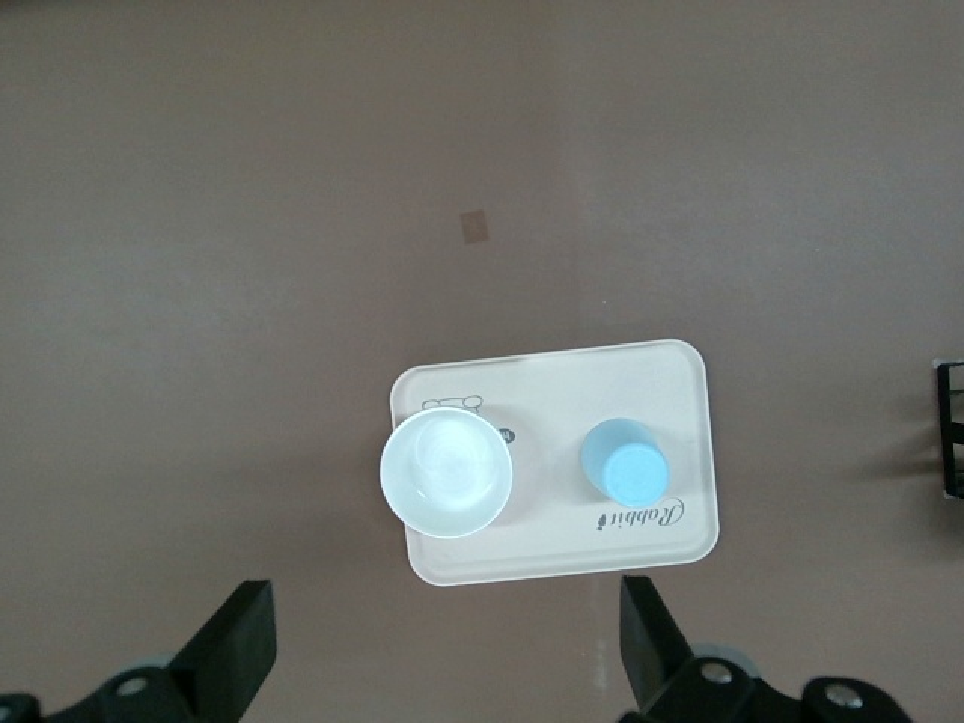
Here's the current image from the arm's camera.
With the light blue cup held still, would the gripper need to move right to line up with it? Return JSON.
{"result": true}
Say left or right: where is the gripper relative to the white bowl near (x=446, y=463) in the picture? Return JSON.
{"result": "right"}
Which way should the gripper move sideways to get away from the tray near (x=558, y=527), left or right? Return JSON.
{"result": "left"}
